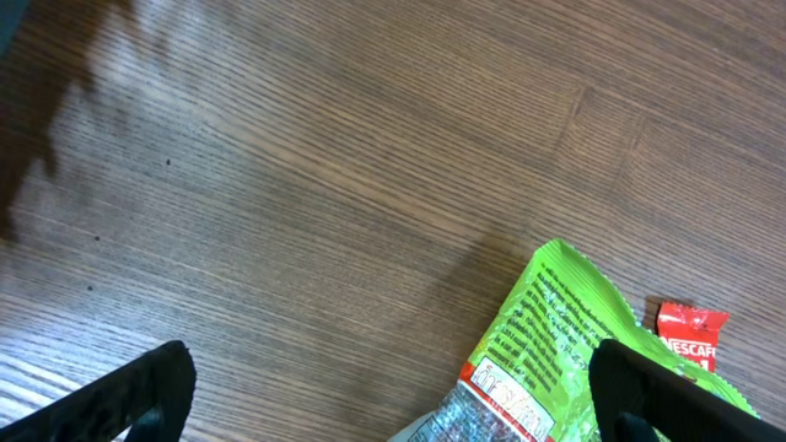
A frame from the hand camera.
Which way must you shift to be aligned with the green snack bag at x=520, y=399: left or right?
right

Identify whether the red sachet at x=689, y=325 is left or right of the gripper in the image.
right

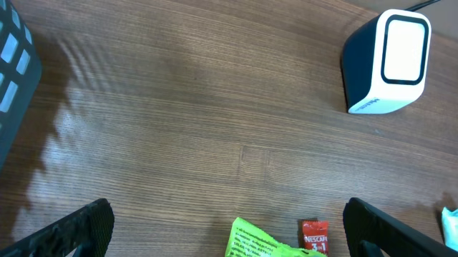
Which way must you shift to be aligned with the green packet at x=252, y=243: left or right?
right

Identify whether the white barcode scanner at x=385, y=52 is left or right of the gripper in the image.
right

